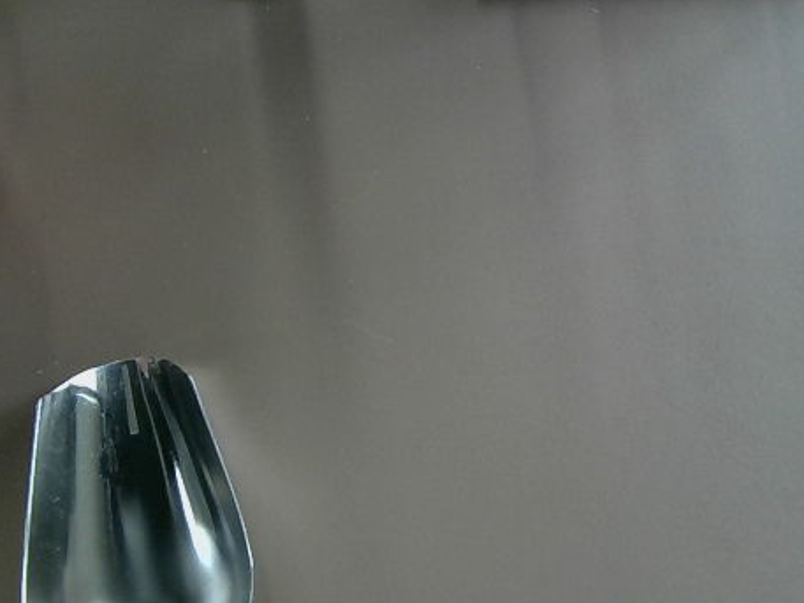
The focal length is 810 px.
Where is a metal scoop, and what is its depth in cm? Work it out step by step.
Position in the image: (136, 586)
Endpoints: (26, 545), (250, 555)
Size in the image = √((250 - 26)² + (555 - 545)²) = 224 px
Physical size ≈ 9.6 cm
Depth = focal length · physical size / size in the image = 810 · 9.6 / 224 = 34.7 cm
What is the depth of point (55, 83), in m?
0.381
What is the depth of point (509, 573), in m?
0.385
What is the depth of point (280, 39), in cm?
38.6
